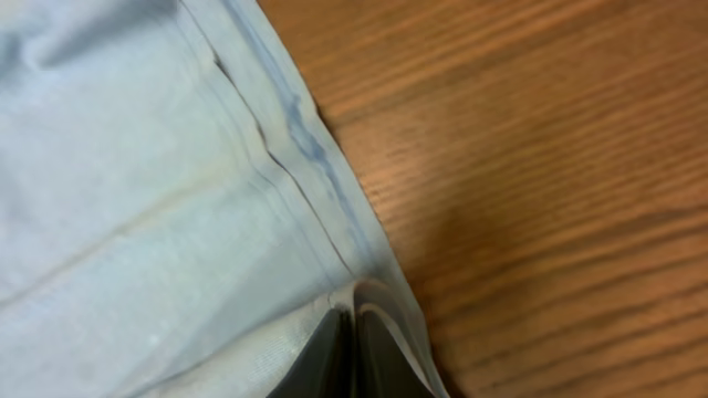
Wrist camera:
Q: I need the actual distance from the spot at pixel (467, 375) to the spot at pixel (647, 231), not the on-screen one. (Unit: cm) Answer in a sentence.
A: The spot at pixel (467, 375) and the spot at pixel (647, 231) are 9.0 centimeters apart.
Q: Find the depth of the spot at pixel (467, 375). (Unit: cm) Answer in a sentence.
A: The estimated depth of the spot at pixel (467, 375) from the camera is 14.6 centimeters.
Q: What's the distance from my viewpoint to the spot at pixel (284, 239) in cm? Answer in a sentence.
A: The distance from the camera to the spot at pixel (284, 239) comes out to 15.8 centimeters.
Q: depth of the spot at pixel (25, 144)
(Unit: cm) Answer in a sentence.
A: From the lens, the spot at pixel (25, 144) is about 18.4 centimeters away.
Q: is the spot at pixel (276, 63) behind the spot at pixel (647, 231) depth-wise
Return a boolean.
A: True
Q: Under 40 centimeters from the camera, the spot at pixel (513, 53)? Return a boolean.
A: True
